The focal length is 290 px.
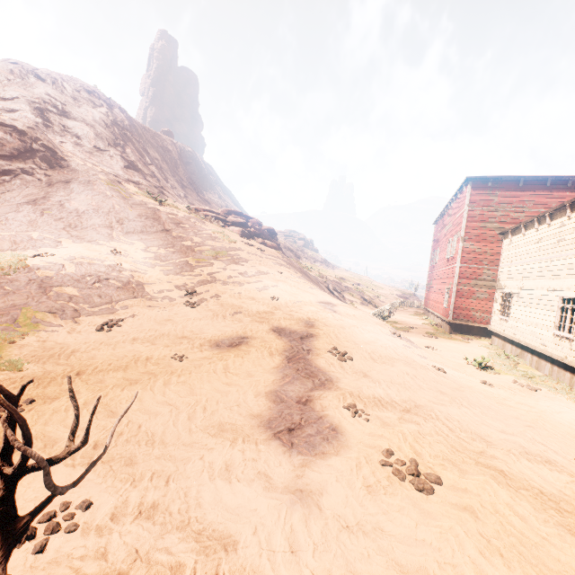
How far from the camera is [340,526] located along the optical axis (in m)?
3.35

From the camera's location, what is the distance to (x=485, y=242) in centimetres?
1991

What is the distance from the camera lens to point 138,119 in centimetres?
7412

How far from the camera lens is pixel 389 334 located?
11.7 meters

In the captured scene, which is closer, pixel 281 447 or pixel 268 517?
pixel 268 517

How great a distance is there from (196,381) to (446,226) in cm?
2739

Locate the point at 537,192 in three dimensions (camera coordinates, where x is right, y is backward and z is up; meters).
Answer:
(16.47, -18.92, 6.24)

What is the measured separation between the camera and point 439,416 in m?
6.21

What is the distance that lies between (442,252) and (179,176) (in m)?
45.5

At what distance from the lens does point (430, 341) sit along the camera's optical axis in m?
16.7

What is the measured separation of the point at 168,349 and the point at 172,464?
4.24 meters

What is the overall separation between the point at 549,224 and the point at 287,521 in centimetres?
1633

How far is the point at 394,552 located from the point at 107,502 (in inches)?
130

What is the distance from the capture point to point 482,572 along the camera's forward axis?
3039mm

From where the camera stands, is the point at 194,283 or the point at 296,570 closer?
the point at 296,570

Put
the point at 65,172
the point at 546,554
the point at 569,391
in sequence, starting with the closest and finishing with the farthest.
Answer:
the point at 546,554, the point at 569,391, the point at 65,172

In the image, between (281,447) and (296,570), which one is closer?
(296,570)

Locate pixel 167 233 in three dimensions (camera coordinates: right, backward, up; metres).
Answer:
(-6.97, -16.72, 3.16)

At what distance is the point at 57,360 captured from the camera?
22.7 ft

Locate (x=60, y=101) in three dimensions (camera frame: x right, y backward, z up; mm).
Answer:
(-22155, -28078, 18119)

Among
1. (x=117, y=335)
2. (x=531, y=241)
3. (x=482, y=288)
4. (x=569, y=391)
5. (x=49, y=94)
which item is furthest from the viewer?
(x=49, y=94)

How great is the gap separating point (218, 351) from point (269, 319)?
9.17ft

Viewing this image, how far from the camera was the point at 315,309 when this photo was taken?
12.0m
